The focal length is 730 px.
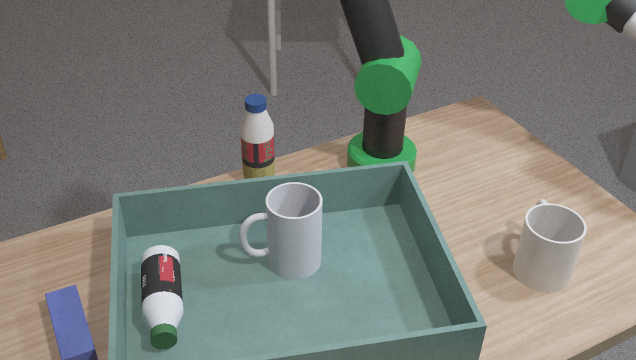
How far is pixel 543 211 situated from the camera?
3.086ft

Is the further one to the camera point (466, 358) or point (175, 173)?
point (175, 173)

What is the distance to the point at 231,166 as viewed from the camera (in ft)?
8.438

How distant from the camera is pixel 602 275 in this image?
957 mm

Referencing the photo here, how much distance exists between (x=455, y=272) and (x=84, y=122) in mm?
2209

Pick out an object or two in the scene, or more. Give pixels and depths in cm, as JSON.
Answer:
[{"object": "bottle", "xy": [257, 139], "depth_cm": 102.5}, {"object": "mug", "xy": [289, 234], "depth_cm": 89.1}]

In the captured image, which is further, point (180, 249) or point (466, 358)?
point (180, 249)

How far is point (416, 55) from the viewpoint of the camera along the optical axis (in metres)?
1.035

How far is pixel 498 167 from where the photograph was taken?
44.70 inches

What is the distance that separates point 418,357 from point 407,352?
19mm

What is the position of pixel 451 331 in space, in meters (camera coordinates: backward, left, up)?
(-0.786, -0.144, -0.162)

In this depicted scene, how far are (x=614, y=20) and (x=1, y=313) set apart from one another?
2.872ft

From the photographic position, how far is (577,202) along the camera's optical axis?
107.2 centimetres

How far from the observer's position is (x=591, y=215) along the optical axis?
105.0 cm

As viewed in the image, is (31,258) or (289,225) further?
(31,258)

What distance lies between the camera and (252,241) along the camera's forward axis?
3.265ft

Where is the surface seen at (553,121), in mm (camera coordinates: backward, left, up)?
(-2819, -908, 224)

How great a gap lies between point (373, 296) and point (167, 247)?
266 mm
